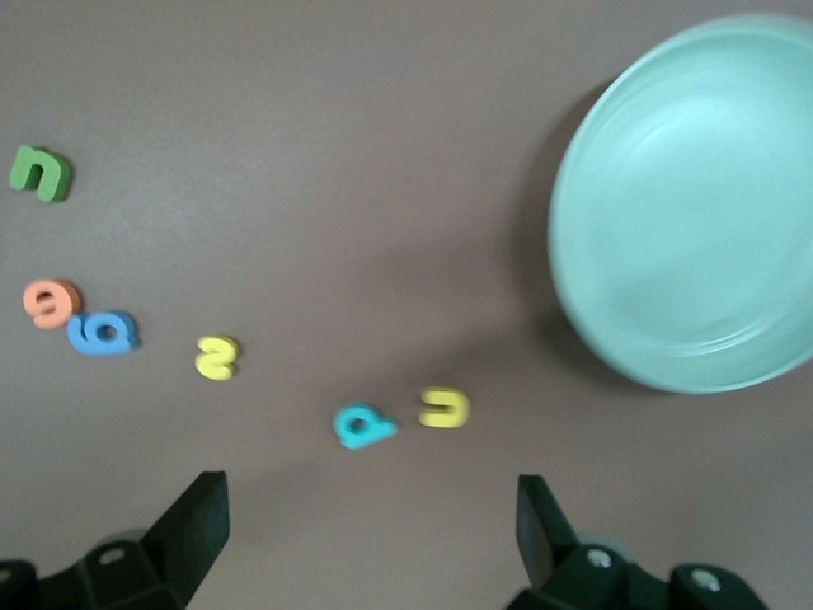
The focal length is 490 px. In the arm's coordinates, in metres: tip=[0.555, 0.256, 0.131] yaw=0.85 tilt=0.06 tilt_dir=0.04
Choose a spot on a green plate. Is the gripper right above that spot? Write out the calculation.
Green plate: pixel (681, 228)
Spot straight below the gripper: (379, 369)
Error right in the image ≈ 0.178 m
Error up in the image ≈ 0.083 m
Image right, in the arm's axes = (cos(yaw), sin(yaw)) = (cos(0.85), sin(0.85)) = (0.660, 0.751)
Image up, in the arm's axes = (-sin(yaw), cos(yaw)) = (-0.751, 0.660)
Move = error right × image right + error up × image up = 0.178 × (0.660, 0.751) + 0.083 × (-0.751, 0.660) = (0.055, 0.188) m
Goal = tip + move = (0.555, 0.256) + (0.055, 0.188) = (0.610, 0.444) m
Distance to move = √(0.055² + 0.188²) = 0.196 m
Lined up (within 0.02 m)? 0.196 ≥ 0.02, so no
